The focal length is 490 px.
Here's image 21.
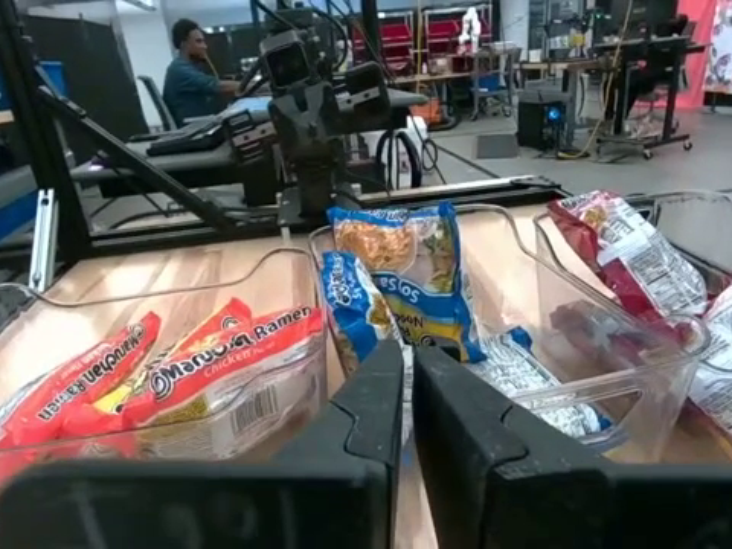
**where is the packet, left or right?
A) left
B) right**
B

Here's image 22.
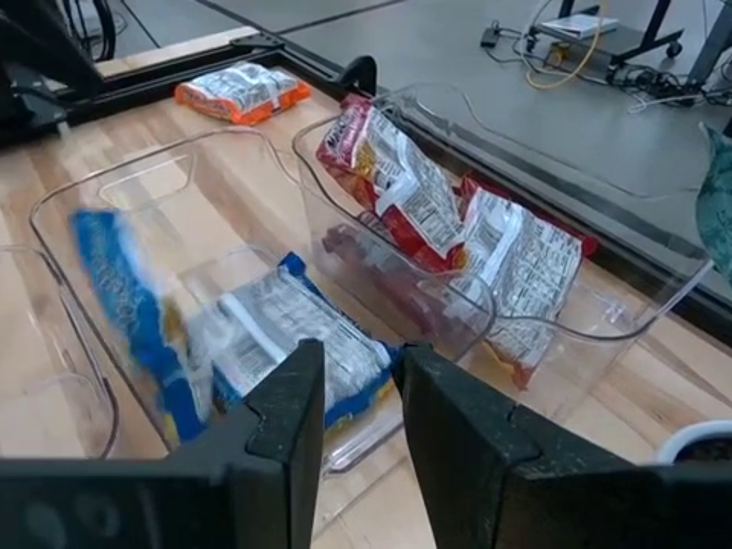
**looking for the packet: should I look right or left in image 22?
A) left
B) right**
A

